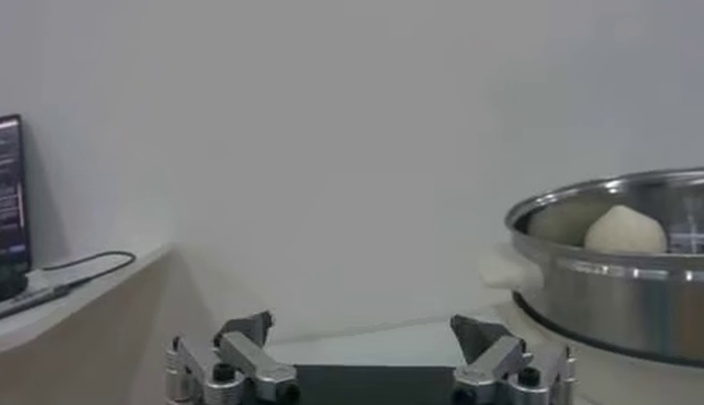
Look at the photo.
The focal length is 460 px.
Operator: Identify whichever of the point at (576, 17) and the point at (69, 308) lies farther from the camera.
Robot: the point at (576, 17)
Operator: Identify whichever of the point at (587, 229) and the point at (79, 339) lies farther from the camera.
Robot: the point at (79, 339)
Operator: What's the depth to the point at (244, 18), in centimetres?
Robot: Estimated at 71.3 centimetres.
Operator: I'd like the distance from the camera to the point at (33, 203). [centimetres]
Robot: Its depth is about 77.7 centimetres.
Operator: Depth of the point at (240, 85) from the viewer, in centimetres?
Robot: The camera is 72.8 centimetres from the point at (240, 85).
